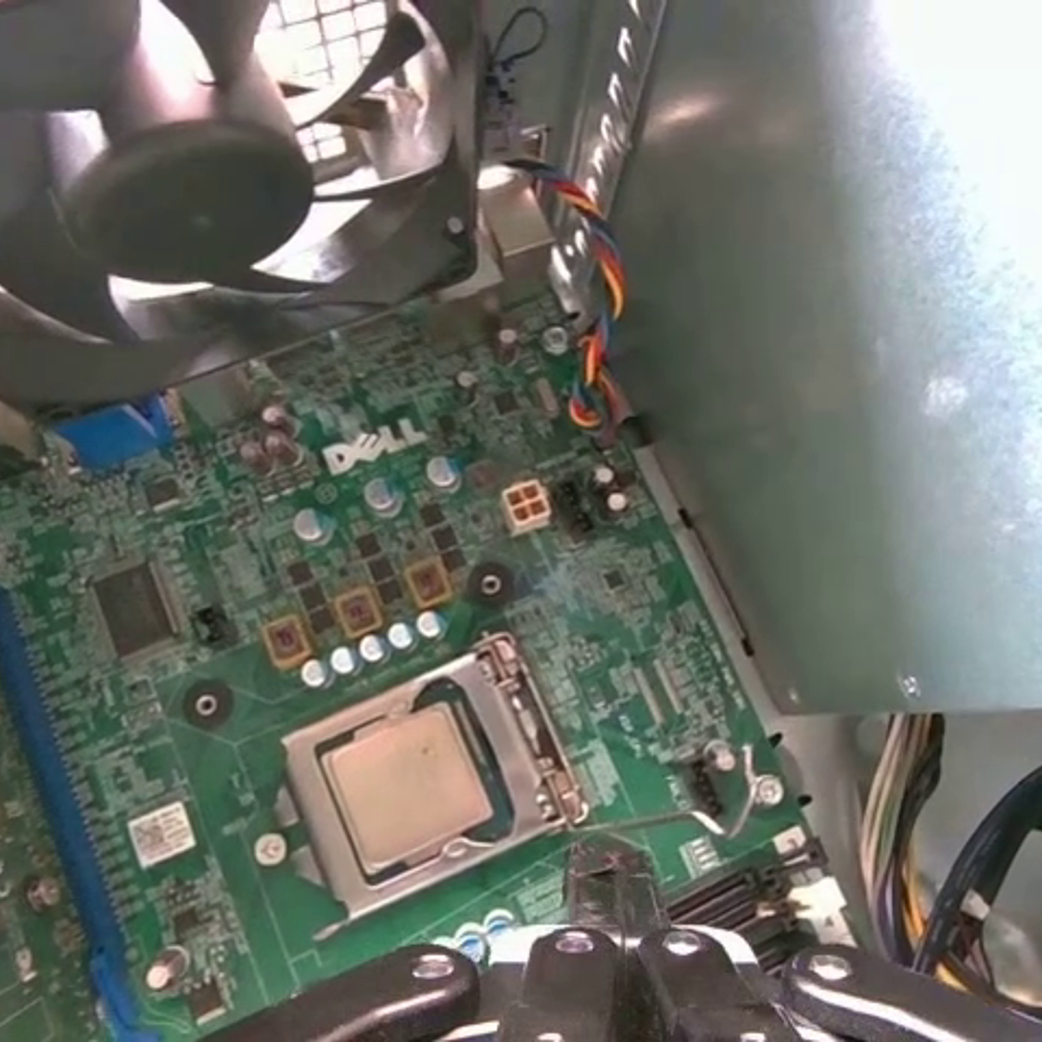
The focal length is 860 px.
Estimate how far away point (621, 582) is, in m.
0.226
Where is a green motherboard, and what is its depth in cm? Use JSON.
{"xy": [404, 511], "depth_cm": 22.5}
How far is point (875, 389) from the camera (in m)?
0.133
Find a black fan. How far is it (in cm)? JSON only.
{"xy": [72, 146], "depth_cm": 11.6}
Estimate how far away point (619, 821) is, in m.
0.213
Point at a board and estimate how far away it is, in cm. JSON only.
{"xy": [183, 532], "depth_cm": 21.7}
